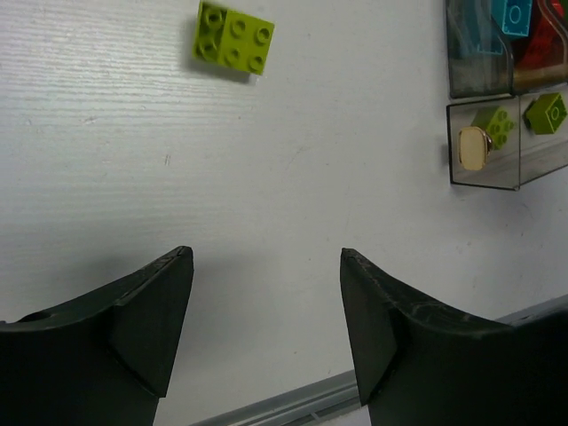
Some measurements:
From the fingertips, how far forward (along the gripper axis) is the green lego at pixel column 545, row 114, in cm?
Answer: 23.5 centimetres forward.
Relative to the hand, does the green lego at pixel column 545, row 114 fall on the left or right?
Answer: I'm going with right.
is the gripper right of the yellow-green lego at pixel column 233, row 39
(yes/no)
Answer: Yes
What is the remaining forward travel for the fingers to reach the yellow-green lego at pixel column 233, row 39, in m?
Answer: I'd say 0.133 metres.
